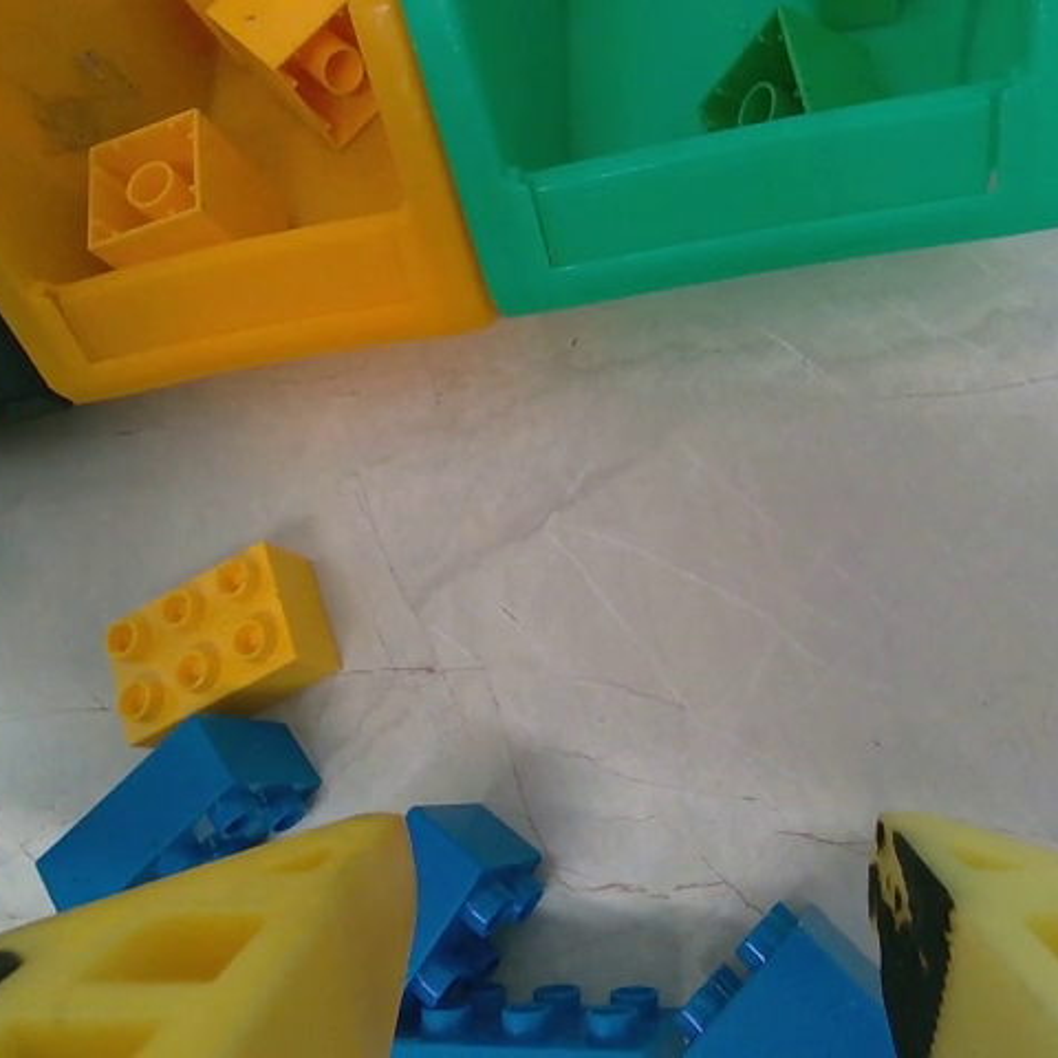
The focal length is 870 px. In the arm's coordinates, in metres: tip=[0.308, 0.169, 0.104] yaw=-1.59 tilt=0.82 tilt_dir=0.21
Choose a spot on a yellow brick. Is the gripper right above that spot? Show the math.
Yellow brick: at (236, 640)
Going straight down, the gripper lands at: (747, 842)
Gap right in the picture ~ -0.112 m
Gap up in the picture ~ 0.044 m
Picture right, in the arm's axes = (cos(yaw), sin(yaw)) = (cos(-1.59), sin(-1.59)) = (-0.019, -1.000)
Picture up, in the arm's axes = (-sin(yaw), cos(yaw)) = (1.000, -0.019)
Move = gap right * picture right + gap up * picture up = -0.112 * (-0.019, -1.000) + 0.044 * (1.000, -0.019) = (0.046, 0.111) m
Target = tip + move = (0.308, 0.169) + (0.046, 0.111) = (0.354, 0.280) m
Distance to move = sqrt(0.046**2 + 0.111**2) = 0.120 m
Lined up (within 0.02 m)? 0.120 >= 0.02, so no
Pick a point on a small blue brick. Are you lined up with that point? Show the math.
Small blue brick: at (228, 781)
Going straight down, the gripper lands at: (747, 842)
Gap right in the picture ~ -0.102 m
Gap up in the picture ~ 0.012 m
Picture right, in the arm's axes = (cos(yaw), sin(yaw)) = (cos(-1.59), sin(-1.59)) = (-0.019, -1.000)
Picture up, in the arm's axes = (-sin(yaw), cos(yaw)) = (1.000, -0.019)
Move = gap right * picture right + gap up * picture up = -0.102 * (-0.019, -1.000) + 0.012 * (1.000, -0.019) = (0.014, 0.102) m
Target = tip + move = (0.308, 0.169) + (0.014, 0.102) = (0.322, 0.271) m
Distance to move = sqrt(0.014**2 + 0.102**2) = 0.103 m
Lined up (within 0.02 m)? 0.103 >= 0.02, so no
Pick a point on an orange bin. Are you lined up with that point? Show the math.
Orange bin: at (364, 263)
Going straight down, the gripper lands at: (747, 842)
Gap right in the picture ~ -0.072 m
Gap up in the picture ~ 0.122 m
Picture right, in the arm's axes = (cos(yaw), sin(yaw)) = (cos(-1.59), sin(-1.59)) = (-0.019, -1.000)
Picture up, in the arm's axes = (-sin(yaw), cos(yaw)) = (1.000, -0.019)
Move = gap right * picture right + gap up * picture up = -0.072 * (-0.019, -1.000) + 0.122 * (1.000, -0.019) = (0.123, 0.070) m
Target = tip + move = (0.308, 0.169) + (0.123, 0.070) = (0.431, 0.239) m
Distance to move = sqrt(0.123**2 + 0.070**2) = 0.142 m
Lined up (within 0.02 m)? 0.142 >= 0.02, so no
